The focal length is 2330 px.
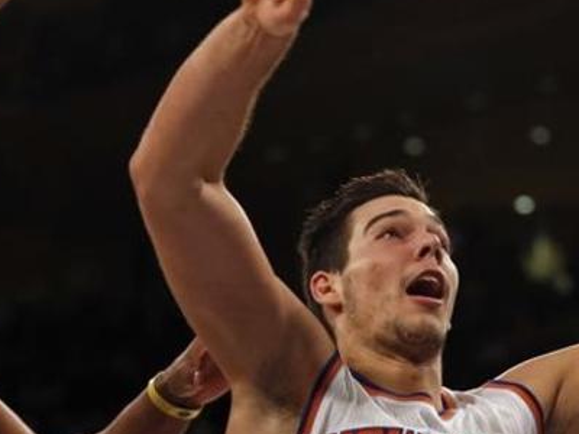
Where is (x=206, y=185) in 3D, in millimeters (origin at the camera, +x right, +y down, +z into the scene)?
(-145, -54, 4059)

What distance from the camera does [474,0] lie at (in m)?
20.2

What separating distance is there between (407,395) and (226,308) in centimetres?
46

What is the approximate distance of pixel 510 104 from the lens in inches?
898

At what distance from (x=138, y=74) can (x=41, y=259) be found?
4.88 metres

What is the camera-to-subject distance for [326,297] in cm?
450

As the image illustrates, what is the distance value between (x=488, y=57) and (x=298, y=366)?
1700 cm

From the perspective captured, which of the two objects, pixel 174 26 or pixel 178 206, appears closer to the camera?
pixel 178 206

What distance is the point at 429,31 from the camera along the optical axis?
809 inches

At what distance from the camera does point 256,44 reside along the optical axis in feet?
12.7

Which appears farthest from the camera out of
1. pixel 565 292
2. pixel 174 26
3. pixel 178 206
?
pixel 174 26

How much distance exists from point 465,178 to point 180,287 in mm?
19212

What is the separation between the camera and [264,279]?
4.19 meters

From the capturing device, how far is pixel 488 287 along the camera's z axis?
62.4 feet

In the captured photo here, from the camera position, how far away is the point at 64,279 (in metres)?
25.9

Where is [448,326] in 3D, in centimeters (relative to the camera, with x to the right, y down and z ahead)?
(30, 21, 445)

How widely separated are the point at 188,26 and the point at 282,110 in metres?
1.20

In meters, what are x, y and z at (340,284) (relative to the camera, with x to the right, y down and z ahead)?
(0.10, 0.13, 4.50)

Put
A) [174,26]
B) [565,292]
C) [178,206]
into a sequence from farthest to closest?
[174,26] > [565,292] > [178,206]

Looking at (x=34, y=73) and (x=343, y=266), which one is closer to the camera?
(x=343, y=266)

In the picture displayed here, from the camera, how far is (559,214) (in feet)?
74.3

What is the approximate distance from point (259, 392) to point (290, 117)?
1812 centimetres

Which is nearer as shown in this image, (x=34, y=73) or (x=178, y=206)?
(x=178, y=206)
